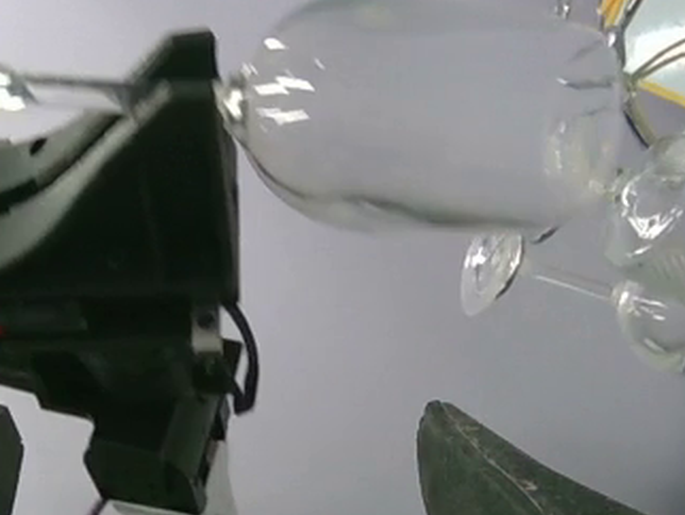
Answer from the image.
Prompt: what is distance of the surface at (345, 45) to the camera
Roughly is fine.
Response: Looking through the camera, the surface at (345, 45) is about 227mm away.

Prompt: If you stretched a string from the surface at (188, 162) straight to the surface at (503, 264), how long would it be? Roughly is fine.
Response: The direct distance between the surface at (188, 162) and the surface at (503, 264) works out to 255mm.

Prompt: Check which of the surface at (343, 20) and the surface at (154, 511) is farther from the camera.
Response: Comparing the surface at (154, 511) and the surface at (343, 20), the more distant object is the surface at (154, 511).

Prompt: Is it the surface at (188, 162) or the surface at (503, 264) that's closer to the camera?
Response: The surface at (188, 162) and the surface at (503, 264) differ in depth, and the closer of them is the surface at (188, 162).

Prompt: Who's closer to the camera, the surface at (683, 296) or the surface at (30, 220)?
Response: Between the surface at (683, 296) and the surface at (30, 220), the one more in the foreground is the surface at (30, 220).

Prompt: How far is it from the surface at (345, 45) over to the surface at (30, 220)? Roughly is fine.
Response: The surface at (345, 45) and the surface at (30, 220) sit about 109mm from each other.

